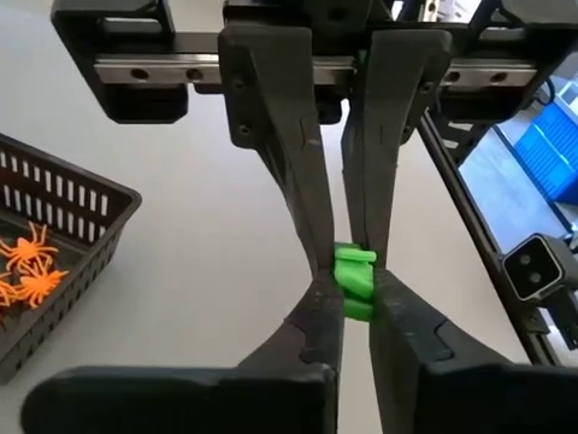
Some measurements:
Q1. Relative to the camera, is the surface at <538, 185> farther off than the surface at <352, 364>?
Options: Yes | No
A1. Yes

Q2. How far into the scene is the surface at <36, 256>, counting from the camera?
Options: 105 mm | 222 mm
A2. 222 mm

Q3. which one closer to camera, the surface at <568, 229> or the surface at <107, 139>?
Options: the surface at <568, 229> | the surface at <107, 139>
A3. the surface at <107, 139>

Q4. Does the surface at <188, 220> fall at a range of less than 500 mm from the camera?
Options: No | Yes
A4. Yes

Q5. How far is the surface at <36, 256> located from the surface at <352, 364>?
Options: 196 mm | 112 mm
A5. 196 mm

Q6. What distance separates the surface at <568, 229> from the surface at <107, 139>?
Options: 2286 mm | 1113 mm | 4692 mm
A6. 2286 mm

